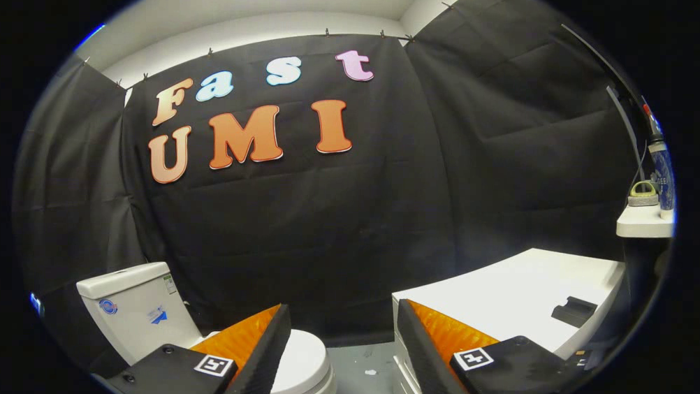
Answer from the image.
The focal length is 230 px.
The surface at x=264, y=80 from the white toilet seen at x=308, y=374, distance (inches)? about 62.2 in
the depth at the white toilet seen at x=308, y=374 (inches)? about 15.5 in
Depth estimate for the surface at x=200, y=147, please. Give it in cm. about 107.3 cm
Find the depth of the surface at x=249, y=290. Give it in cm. about 114.9 cm
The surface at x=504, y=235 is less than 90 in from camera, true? yes
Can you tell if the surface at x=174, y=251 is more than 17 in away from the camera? yes
